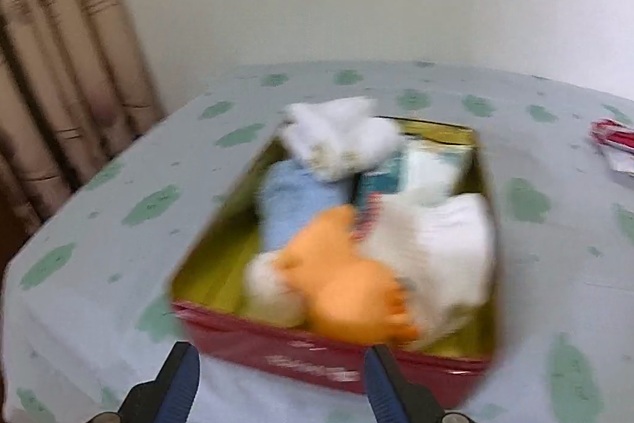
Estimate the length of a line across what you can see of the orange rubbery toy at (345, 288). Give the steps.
True span ~ 4.5 cm
Endpoints: (309, 310), (385, 266)
Apparent span = sqrt((385 - 309)**2 + (310 - 266)**2) = 88 px
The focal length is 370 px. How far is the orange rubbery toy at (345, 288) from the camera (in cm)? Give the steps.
Depth = focal length * true span / apparent span = 370 * 4.5 / 88 = 18.9 cm
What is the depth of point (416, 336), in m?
0.168
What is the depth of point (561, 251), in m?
0.236
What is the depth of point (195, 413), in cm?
20.9
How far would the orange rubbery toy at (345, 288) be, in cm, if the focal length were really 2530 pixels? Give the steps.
Depth = focal length * true span / apparent span = 2530 * 4.5 / 88 = 129.4 cm
